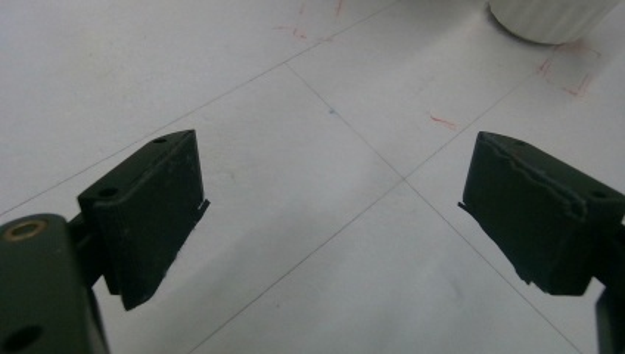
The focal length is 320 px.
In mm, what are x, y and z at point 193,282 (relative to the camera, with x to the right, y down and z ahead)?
(-46, 41, 123)

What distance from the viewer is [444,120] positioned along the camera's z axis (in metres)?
0.166

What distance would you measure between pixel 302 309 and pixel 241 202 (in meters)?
0.051

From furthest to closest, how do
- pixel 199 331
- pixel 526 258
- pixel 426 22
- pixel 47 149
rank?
pixel 426 22
pixel 47 149
pixel 199 331
pixel 526 258

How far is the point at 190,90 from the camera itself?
0.166 meters

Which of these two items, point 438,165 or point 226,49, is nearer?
point 438,165

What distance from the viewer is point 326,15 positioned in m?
0.199

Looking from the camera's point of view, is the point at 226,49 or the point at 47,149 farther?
the point at 226,49

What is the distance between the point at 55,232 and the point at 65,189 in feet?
0.317

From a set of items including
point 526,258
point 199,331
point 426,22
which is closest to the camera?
point 526,258

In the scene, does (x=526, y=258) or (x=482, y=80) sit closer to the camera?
(x=526, y=258)

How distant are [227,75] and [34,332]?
150 mm

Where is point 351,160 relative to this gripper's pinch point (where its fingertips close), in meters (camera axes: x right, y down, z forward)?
(0.014, -0.004, 0.045)

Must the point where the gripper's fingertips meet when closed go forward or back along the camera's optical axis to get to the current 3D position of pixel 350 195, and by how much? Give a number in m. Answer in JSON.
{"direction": "forward", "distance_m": 0.036}

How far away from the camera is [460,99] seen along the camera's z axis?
0.569ft

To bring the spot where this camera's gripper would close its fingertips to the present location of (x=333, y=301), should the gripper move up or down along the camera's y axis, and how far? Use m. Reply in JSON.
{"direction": "down", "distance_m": 0.052}

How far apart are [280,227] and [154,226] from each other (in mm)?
68

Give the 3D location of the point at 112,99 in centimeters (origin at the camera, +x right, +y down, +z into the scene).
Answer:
(-10.1, -3.9, 16.1)

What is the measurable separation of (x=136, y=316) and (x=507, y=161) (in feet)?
0.432

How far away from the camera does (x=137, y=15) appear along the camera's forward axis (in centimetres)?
19.0

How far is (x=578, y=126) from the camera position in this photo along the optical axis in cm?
16.8

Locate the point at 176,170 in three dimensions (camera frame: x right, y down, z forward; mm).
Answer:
(-35, -2, 81)

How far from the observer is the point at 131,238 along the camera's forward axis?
0.214 ft

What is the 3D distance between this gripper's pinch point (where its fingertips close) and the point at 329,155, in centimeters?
4.6

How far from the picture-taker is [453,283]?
12.8cm

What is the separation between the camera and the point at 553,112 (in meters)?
0.171
